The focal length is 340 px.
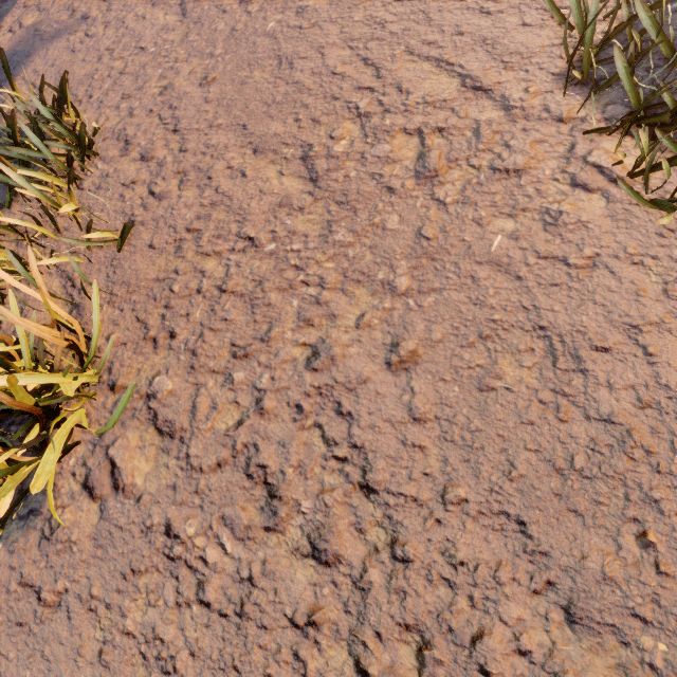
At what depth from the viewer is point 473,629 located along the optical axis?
2.20 m

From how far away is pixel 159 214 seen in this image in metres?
3.99

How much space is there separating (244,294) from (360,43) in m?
3.85

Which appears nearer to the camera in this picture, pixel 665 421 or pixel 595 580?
pixel 595 580

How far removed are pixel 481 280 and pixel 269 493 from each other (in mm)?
2437

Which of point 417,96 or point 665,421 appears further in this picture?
point 417,96

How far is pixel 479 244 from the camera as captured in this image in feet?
9.77

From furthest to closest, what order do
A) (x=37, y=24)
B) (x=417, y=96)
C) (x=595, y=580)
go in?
(x=37, y=24) → (x=417, y=96) → (x=595, y=580)

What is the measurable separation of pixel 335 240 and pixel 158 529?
9.56 feet

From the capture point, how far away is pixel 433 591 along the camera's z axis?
2291 mm

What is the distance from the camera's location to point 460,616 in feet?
7.32

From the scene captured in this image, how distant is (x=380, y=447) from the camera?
2574 mm

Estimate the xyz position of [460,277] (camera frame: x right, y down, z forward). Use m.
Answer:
(1.05, -0.52, 2.90)

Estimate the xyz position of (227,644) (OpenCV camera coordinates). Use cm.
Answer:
(-79, 220, 243)

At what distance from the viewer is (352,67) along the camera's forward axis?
431cm

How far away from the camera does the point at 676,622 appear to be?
79.1 inches

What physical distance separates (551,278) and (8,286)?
5786mm

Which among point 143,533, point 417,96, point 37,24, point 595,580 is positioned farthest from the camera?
point 37,24

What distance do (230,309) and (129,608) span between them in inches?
98.2

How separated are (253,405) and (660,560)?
9.60 feet

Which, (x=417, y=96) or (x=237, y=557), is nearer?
(x=237, y=557)

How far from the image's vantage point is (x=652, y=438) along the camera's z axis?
89.2 inches

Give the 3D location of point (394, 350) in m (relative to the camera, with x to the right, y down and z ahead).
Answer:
(0.46, 0.10, 2.78)
